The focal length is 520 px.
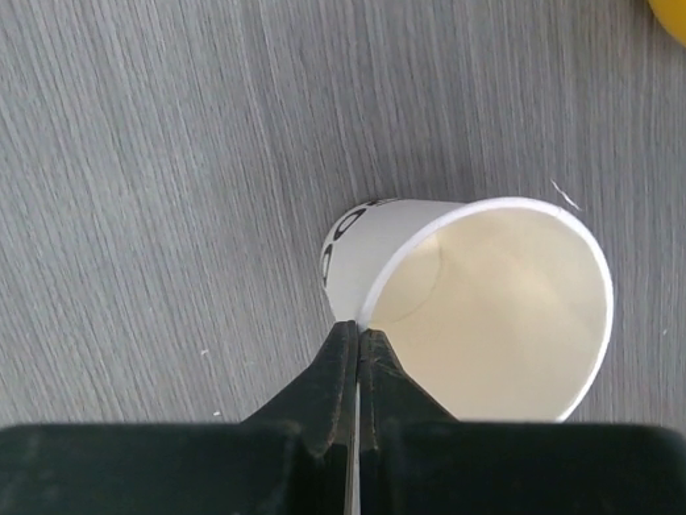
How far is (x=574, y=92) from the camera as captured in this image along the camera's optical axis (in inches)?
10.10

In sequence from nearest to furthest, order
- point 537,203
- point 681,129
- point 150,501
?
point 150,501, point 537,203, point 681,129

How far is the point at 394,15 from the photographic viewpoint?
23.5 cm

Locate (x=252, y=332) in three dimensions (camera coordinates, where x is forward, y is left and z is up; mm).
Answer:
(258, 45, -38)

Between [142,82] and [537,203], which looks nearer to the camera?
[537,203]

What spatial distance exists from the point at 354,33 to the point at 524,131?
0.096 m

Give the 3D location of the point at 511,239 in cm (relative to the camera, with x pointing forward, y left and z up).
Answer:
(18.5, -6.1, 0.7)

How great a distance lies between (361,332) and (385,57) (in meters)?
0.152

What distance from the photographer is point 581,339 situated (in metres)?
0.166

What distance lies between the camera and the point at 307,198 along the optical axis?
9.75 inches

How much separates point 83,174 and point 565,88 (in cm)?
23.1

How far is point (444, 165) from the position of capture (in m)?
0.254

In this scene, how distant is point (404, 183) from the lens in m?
0.253

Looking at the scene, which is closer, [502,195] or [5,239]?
[5,239]

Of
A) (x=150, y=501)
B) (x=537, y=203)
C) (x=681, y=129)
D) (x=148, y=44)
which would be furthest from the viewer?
(x=681, y=129)

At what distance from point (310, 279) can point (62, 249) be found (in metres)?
0.112

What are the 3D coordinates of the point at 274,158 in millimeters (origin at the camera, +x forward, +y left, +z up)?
(241, 31, 45)

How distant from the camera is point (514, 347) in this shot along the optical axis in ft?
0.618

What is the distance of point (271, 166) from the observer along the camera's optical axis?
0.793ft

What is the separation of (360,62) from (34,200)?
156 millimetres

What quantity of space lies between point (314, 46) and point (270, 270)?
0.104 metres

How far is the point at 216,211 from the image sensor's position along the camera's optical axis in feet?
0.795
